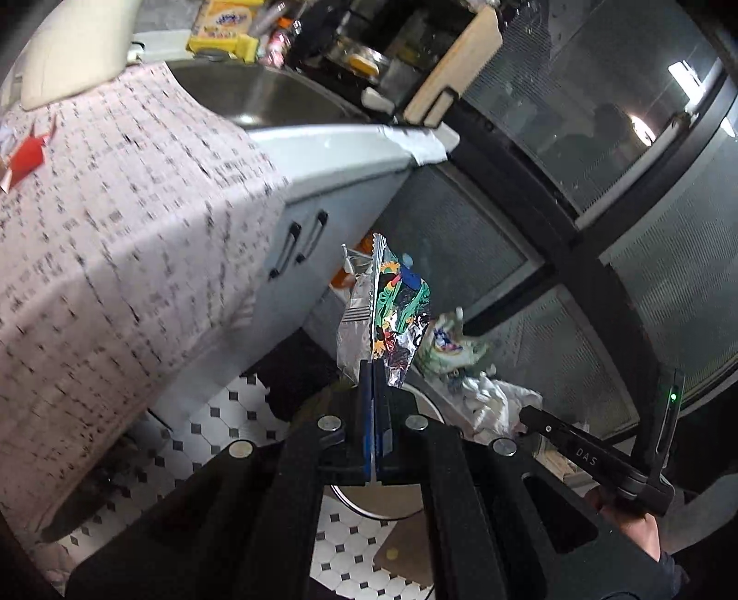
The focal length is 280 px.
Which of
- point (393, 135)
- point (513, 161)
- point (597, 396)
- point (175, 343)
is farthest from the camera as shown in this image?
point (597, 396)

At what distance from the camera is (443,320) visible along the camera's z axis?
866 millimetres

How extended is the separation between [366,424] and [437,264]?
0.817m

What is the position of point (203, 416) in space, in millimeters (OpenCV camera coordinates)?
(-590, 427, 822)

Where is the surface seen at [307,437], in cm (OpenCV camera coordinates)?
(-1.7, 4.0, 7.2)

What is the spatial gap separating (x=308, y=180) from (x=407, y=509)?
0.488 metres

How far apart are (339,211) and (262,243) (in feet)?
0.645

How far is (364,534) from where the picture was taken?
2.735 ft

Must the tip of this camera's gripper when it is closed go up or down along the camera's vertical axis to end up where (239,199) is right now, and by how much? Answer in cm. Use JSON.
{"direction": "up", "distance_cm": 11.7}

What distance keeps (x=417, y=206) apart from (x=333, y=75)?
44.5 cm

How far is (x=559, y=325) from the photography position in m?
0.726

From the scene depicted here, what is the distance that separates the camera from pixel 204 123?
0.232 meters

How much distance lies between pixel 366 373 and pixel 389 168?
0.417m

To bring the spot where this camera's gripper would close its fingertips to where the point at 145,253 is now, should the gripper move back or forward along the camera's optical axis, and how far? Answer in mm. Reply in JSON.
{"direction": "forward", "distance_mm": 24}

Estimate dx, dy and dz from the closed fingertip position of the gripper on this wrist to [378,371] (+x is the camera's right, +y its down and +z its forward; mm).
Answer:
(4, -4, -18)

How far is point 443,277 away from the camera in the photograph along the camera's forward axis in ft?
2.856

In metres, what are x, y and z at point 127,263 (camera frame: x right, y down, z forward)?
(-0.167, -0.022, 0.142)

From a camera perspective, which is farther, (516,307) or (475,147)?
(516,307)

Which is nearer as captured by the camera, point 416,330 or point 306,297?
point 416,330

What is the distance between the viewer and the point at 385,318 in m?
0.148

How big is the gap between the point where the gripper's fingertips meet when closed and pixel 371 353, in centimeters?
0.8

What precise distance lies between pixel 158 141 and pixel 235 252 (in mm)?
148

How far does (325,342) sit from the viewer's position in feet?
3.709

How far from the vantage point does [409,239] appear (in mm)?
865

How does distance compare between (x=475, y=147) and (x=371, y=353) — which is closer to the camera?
(x=371, y=353)

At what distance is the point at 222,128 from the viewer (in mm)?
240

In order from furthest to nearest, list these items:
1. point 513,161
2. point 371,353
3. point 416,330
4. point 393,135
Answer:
point 513,161 → point 393,135 → point 416,330 → point 371,353
